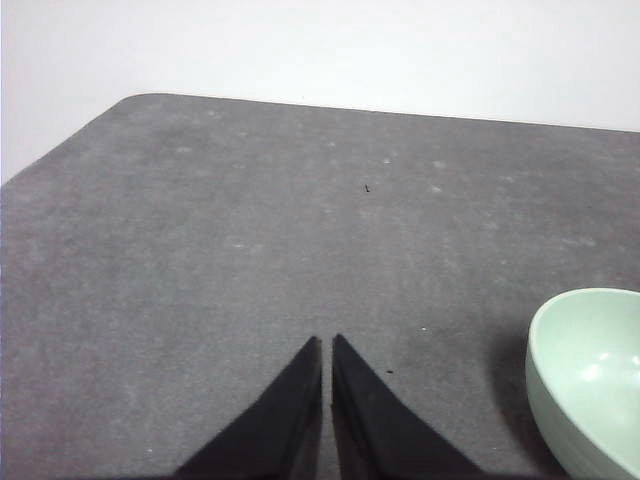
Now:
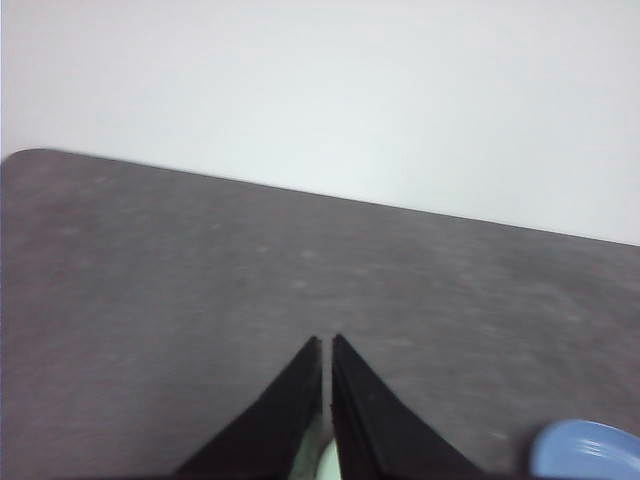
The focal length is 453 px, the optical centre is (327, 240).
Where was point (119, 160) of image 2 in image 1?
[227, 98]
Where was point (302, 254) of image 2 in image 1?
[433, 164]
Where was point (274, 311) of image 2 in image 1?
[410, 212]
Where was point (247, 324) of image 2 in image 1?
[381, 223]
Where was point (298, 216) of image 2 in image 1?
[421, 134]
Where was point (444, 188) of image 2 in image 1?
[598, 93]
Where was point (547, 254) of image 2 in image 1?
out of view
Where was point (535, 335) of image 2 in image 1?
out of view
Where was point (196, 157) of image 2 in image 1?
[304, 85]
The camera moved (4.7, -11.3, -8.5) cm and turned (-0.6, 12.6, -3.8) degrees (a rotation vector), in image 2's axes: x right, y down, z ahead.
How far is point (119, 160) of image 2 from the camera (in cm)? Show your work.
Match in image 1: (227, 98)
Lens distortion: small
Without the rotation = (227, 98) rotated by (0.6, -12.6, 3.8) degrees = (126, 72)
Disparity in y = 72 - 160 = -88 px
Pixels from centre = 72 - 240 = -168 px
Depth = (focal length * move down - pixels from centre * move ahead) / disparity = (453 * (-11.3) - (-168) * (-8.5)) / (-88) = (-5118.9 - 1428) / (-88) = -6546.9 / (-88) = 74.4 cm
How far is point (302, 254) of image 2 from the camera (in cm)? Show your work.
Match in image 1: (433, 164)
Lens distortion: small
Without the rotation = (433, 164) rotated by (0.6, -12.6, 3.8) degrees = (336, 165)
Disparity in y = 165 - 254 = -89 px
Pixels from centre = 165 - 240 = -75 px
Depth = (focal length * move down - pixels from centre * move ahead) / disparity = (453 * (-11.3) - (-75) * (-8.5)) / (-89) = (-5118.9 - 637.5) / (-89) = -5756.4 / (-89) = 64.7 cm
